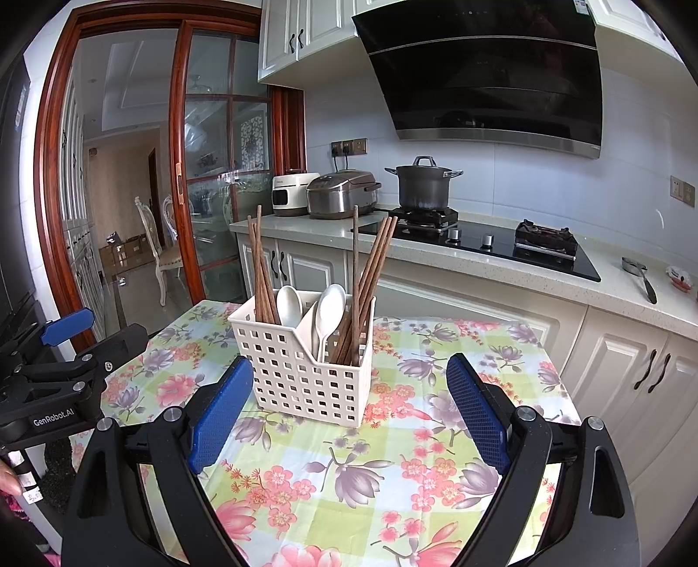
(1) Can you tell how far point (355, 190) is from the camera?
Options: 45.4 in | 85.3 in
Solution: 45.4 in
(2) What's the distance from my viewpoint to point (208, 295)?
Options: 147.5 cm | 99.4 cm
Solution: 147.5 cm
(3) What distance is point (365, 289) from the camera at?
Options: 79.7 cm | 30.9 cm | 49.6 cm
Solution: 30.9 cm
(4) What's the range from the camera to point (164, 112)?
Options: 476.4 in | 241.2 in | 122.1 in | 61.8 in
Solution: 122.1 in
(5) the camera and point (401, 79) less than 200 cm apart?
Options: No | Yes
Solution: Yes
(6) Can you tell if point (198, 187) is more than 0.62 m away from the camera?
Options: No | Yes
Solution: Yes
